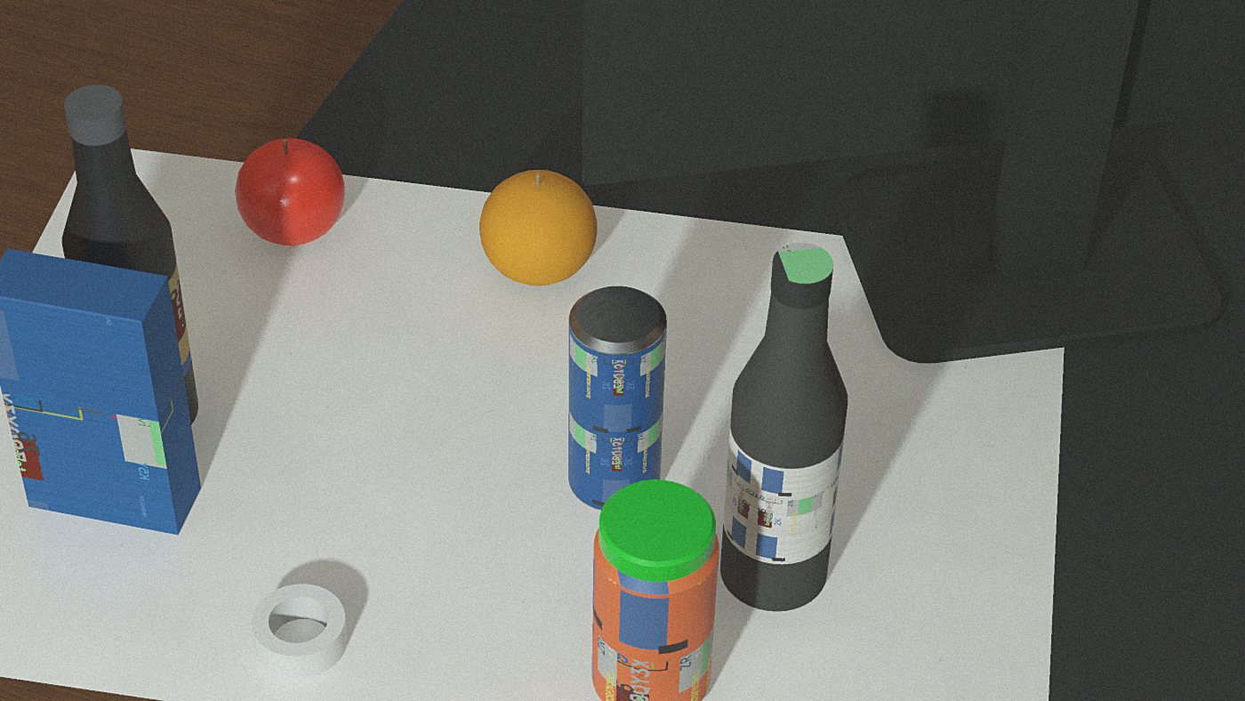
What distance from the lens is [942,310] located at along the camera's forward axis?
57.07 inches

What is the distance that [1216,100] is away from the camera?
1.432 meters

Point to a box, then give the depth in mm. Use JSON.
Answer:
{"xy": [96, 391], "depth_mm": 1250}

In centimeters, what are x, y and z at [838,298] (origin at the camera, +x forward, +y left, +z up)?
(147.1, -13.6, 3.3)

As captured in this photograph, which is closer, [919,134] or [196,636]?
[196,636]

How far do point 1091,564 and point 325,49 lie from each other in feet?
5.055

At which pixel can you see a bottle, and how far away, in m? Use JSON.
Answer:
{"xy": [785, 444], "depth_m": 1.195}

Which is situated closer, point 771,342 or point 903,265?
point 771,342

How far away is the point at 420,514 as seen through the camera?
1.334 m

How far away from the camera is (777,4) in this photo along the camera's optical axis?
51.86 inches

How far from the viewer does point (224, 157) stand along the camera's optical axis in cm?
251.7

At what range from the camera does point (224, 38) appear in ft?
8.756

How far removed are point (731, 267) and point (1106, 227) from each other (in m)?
0.245

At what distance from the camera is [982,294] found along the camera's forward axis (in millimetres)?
1461

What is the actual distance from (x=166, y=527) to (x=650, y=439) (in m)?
0.277

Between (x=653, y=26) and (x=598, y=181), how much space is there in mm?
113

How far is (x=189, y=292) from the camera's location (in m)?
1.464

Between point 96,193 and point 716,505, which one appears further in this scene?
point 716,505

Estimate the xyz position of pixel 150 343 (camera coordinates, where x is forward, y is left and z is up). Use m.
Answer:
(1.222, 0.246, 0.003)
